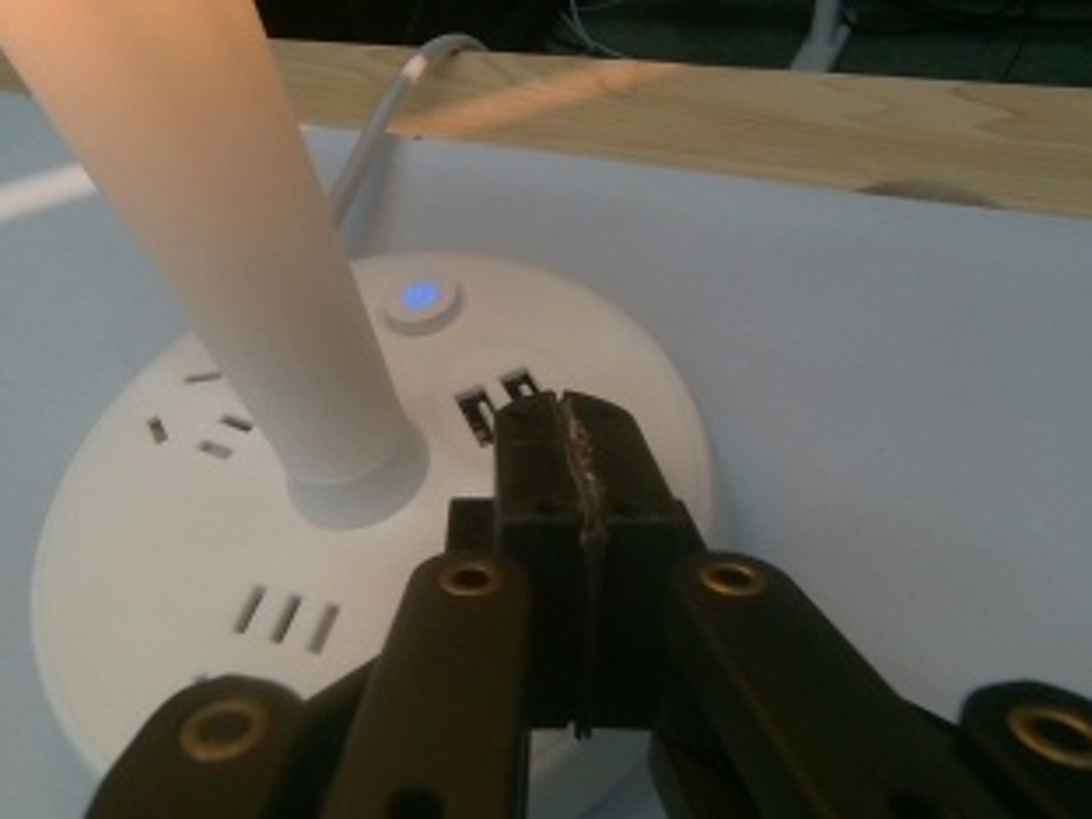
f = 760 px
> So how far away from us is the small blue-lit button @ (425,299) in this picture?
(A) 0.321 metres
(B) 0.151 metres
(B)
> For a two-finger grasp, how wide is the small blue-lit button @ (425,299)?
0.016 metres
